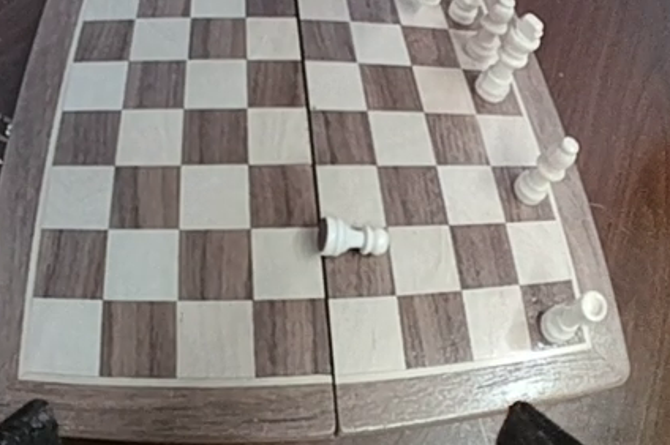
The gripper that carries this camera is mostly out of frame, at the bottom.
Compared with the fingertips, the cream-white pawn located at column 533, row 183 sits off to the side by 12 cm to the right.
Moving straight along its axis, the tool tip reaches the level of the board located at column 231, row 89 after 18 cm.
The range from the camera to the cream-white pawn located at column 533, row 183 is 23 cm.
